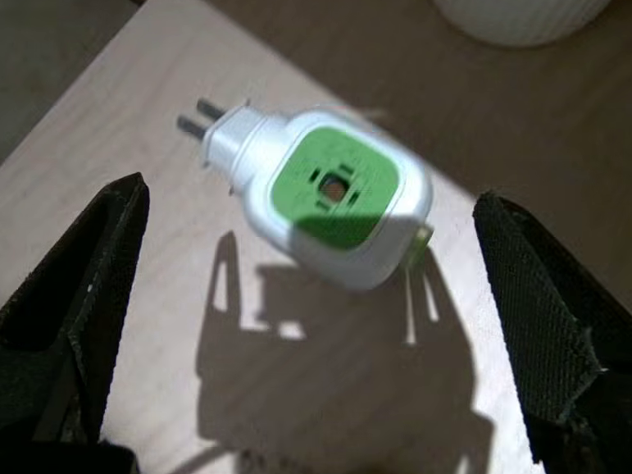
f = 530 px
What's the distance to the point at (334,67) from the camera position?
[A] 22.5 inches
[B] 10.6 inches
B
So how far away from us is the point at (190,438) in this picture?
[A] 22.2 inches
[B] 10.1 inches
B
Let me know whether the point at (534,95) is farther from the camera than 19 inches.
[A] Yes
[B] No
B
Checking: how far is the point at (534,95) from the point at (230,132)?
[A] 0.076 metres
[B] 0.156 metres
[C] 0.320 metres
B
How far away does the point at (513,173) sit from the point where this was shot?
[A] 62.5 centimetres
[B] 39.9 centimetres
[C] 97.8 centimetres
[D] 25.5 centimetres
D
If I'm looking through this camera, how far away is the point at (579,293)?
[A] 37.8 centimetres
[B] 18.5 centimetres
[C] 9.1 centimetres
C
